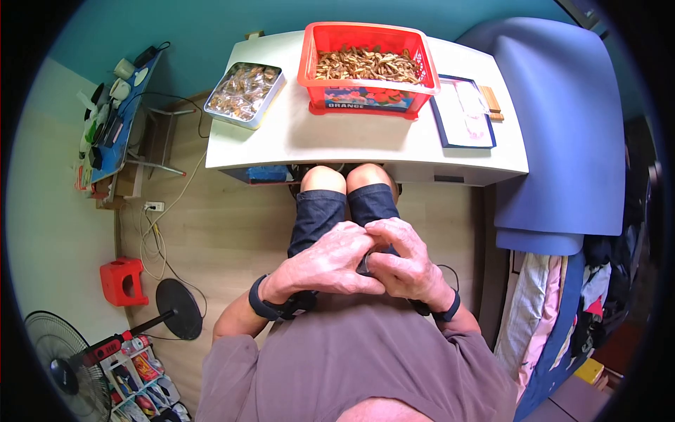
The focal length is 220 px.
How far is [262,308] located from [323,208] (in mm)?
260

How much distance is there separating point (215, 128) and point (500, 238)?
1016 mm

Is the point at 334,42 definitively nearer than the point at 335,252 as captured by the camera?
No

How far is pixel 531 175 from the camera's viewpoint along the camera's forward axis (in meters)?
0.460

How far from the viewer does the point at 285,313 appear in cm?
31.6

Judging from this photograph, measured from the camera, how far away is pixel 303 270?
253 mm

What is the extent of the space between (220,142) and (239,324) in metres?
0.466

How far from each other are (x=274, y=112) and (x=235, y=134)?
120 mm

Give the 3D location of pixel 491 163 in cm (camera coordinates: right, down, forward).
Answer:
(45.0, -14.7, 48.2)

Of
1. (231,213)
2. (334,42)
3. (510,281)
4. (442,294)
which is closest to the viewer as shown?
(442,294)

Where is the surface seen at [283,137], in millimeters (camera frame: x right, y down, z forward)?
(-127, -194, 504)

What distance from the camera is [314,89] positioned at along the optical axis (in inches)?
16.17

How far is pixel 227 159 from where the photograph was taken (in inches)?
19.82

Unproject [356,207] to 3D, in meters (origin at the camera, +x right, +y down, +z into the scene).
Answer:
(0.052, -0.018, 0.500)

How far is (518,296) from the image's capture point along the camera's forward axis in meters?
0.491

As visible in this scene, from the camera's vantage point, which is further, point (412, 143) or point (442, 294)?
point (412, 143)

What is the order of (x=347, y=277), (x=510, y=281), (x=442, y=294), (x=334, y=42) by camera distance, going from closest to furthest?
(x=347, y=277)
(x=442, y=294)
(x=334, y=42)
(x=510, y=281)

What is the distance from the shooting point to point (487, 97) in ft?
1.548

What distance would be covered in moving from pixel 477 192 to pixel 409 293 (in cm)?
83.8

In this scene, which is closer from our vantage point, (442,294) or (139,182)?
(442,294)

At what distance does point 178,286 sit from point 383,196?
114.6cm

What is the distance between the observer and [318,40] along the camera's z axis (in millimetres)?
439

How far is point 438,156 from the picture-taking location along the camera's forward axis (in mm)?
491
